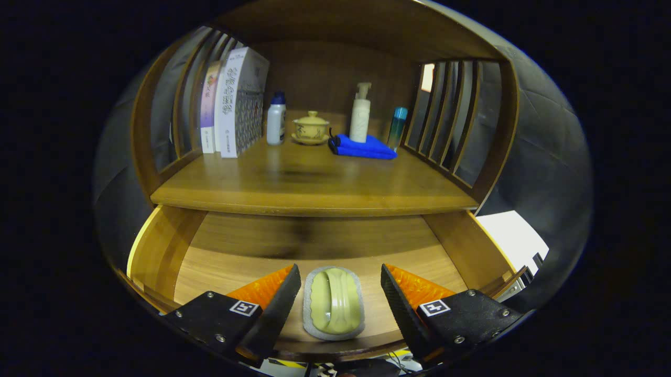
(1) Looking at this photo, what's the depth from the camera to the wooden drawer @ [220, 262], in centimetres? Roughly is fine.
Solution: Roughly 20 centimetres
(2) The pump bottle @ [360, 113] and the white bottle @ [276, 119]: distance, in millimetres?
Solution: Roughly 194 millimetres
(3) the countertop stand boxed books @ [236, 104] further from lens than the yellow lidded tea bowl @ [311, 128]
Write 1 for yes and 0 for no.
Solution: 0
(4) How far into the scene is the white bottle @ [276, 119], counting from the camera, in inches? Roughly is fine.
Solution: Roughly 12 inches
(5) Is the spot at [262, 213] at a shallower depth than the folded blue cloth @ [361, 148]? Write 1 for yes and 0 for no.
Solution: 1
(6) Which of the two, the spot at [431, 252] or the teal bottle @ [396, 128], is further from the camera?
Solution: The teal bottle @ [396, 128]
